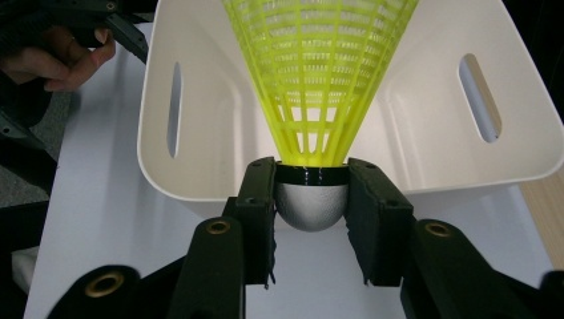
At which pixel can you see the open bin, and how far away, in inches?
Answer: <426, 125>, 12.1 inches
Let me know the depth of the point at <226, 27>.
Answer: 10.5 inches.
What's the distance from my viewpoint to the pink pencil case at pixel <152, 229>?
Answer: I can't find the pink pencil case in this picture.
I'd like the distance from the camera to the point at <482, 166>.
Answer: 9.2 inches.
